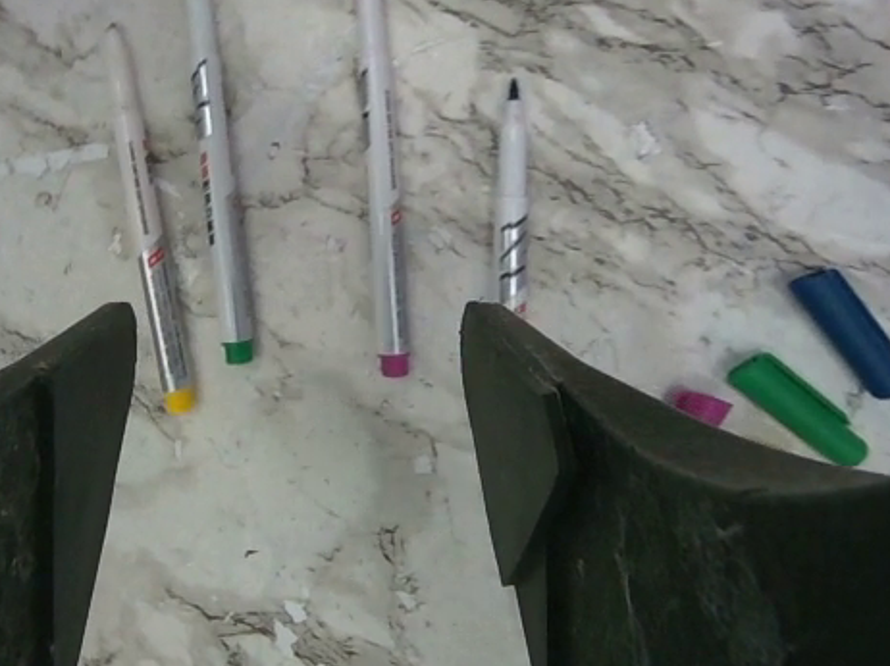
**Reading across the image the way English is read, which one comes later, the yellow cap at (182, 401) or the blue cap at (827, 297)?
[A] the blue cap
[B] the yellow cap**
A

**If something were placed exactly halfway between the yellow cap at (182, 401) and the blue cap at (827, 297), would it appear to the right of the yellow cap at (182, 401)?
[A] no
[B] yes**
B

